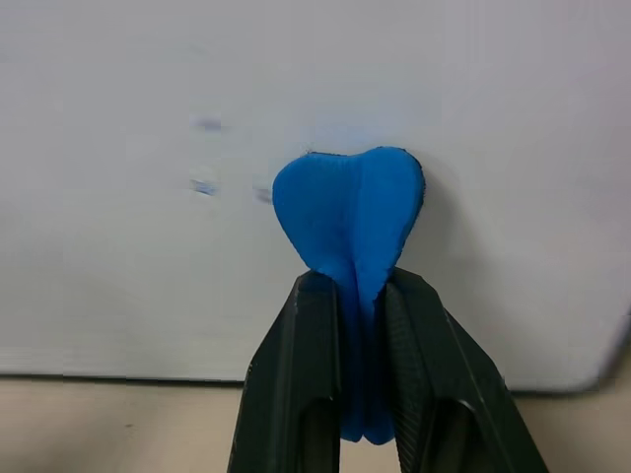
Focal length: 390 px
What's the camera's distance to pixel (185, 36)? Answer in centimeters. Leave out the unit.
8.4

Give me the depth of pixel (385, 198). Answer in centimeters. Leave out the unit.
8.6

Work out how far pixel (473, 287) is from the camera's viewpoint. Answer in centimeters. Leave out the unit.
11.1

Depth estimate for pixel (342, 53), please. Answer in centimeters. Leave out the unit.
8.2

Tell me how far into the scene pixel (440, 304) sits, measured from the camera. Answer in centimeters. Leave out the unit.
7.5

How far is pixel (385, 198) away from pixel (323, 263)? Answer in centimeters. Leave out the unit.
2.0

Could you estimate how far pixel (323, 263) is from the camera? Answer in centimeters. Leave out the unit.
8.8

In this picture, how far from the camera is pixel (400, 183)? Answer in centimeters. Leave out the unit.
8.5

